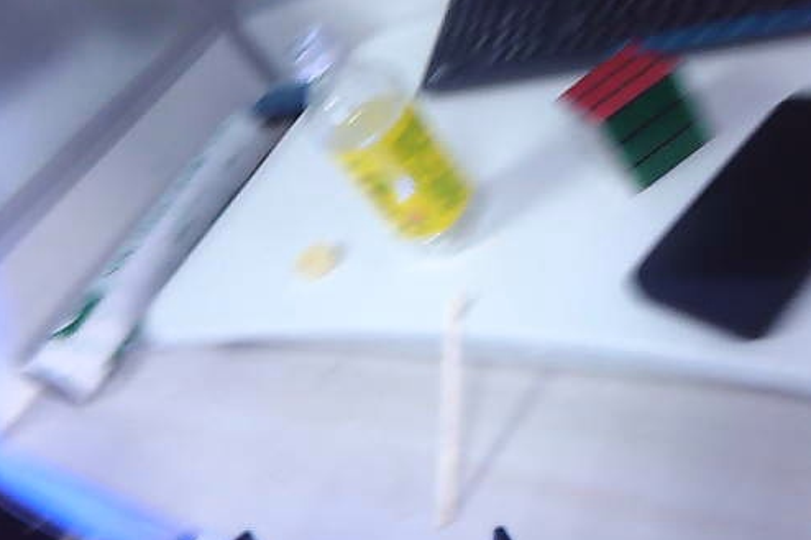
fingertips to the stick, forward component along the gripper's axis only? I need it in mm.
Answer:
around 306 millimeters
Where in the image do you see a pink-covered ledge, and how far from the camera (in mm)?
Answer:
There isn't a pink-covered ledge in this view.
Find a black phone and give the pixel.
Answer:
(777,215)
